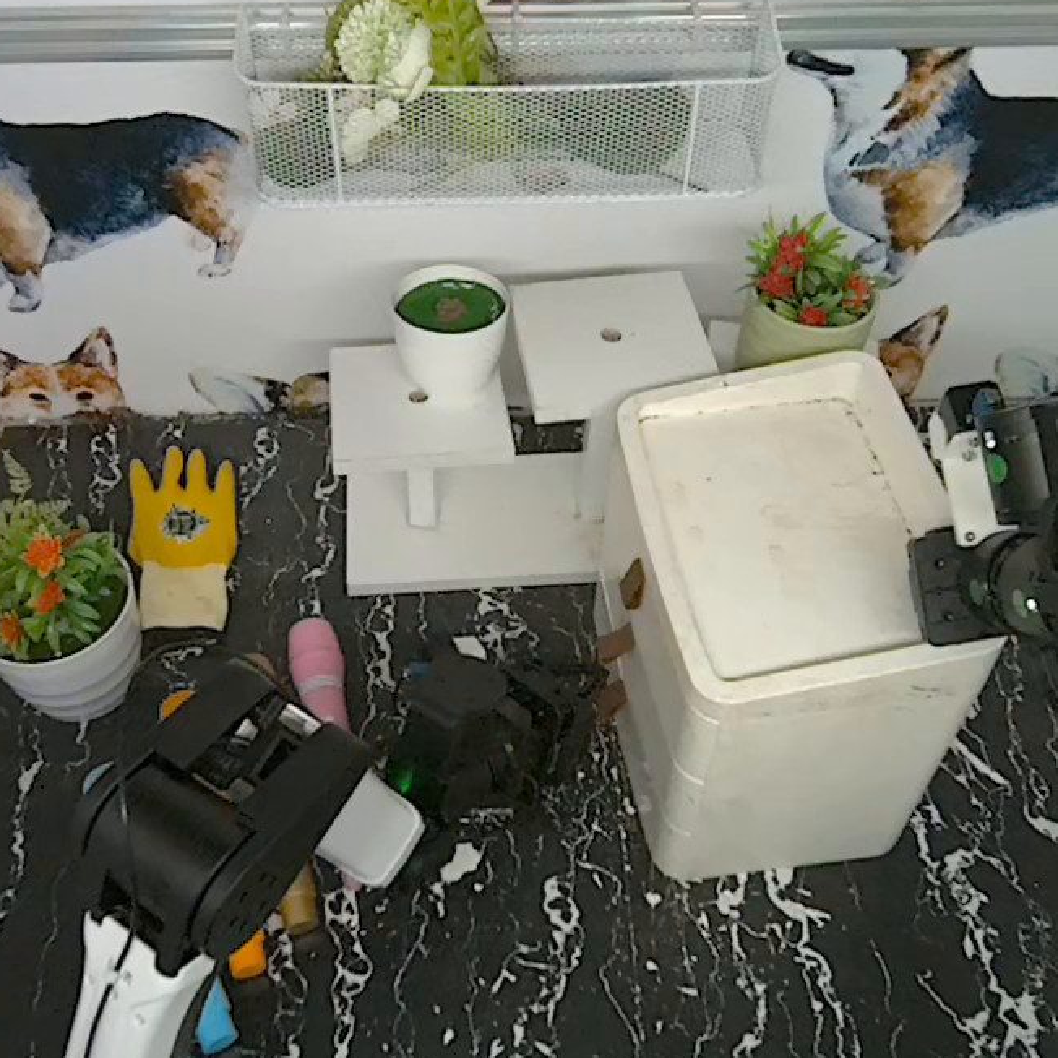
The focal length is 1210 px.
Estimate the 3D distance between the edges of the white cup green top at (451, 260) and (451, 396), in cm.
11.6
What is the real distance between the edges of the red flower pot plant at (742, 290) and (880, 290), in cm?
10.7
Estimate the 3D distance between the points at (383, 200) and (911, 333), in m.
0.591
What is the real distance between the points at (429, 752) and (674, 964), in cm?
25.8
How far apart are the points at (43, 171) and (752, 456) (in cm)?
64.3
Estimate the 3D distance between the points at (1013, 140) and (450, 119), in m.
0.522
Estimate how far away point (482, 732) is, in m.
0.818
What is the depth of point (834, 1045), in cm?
84.7
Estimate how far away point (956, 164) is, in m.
1.075
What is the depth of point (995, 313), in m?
1.194
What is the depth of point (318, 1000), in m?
0.872
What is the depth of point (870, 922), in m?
0.905
